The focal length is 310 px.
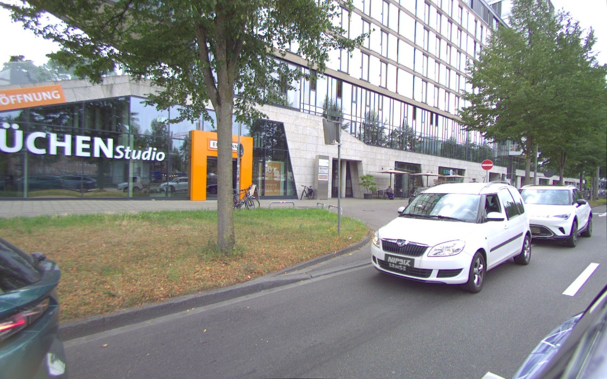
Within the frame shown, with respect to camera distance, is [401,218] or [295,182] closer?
[401,218]

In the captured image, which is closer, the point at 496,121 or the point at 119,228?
the point at 119,228

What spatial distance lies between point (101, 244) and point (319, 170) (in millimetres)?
19142

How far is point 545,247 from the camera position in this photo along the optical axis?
7.86 metres

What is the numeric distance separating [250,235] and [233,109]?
10.1 feet

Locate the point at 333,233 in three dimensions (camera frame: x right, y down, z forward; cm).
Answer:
(92, 122, 840)

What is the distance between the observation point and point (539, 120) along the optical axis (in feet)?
53.9

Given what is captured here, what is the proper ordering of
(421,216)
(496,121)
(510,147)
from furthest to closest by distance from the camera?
(510,147) → (496,121) → (421,216)

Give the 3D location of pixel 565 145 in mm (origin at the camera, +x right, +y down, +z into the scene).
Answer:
(19555, -2847, 23105)

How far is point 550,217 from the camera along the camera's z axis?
26.8 feet

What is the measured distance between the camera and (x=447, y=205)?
7044 millimetres

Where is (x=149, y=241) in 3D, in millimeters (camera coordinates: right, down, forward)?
(-3201, 1150, 6699)

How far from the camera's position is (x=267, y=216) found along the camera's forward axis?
38.4 feet

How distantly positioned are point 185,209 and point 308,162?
537 inches

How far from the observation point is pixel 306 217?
12.0 m

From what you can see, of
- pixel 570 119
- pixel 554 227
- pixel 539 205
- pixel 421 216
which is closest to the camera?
pixel 421 216

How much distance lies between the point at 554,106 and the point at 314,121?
14.8m

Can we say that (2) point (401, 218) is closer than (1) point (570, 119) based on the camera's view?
Yes

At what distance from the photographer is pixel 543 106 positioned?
17380 millimetres

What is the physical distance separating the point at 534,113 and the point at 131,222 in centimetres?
1940

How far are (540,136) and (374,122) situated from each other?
1348 cm

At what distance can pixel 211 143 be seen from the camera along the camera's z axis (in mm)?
18947

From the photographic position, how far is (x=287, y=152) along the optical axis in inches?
917
